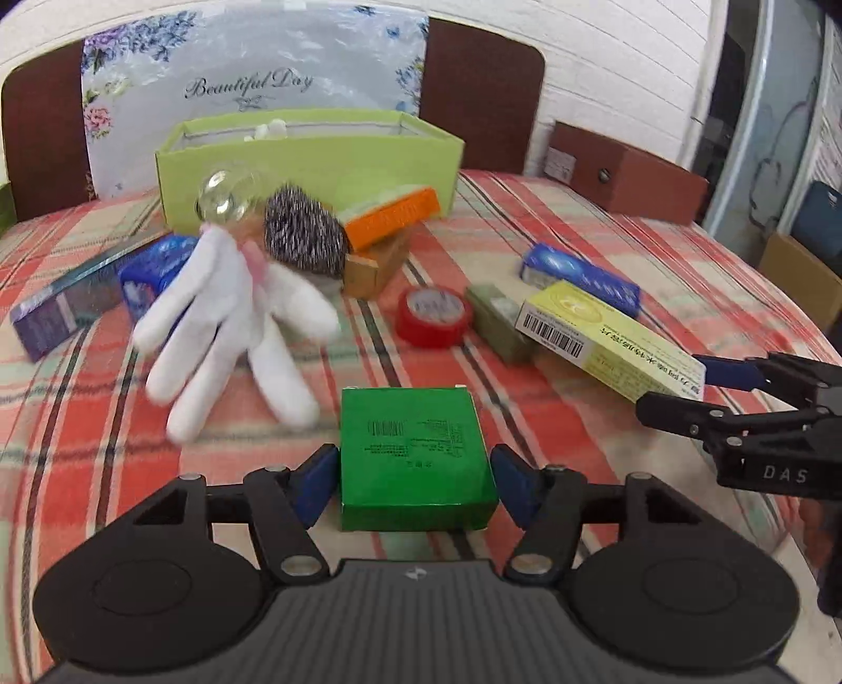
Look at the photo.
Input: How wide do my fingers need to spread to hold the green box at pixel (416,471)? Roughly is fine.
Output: ~5 centimeters
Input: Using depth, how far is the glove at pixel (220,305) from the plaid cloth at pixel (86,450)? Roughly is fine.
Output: ~10 centimeters
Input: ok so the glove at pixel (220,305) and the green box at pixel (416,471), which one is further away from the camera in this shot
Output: The glove
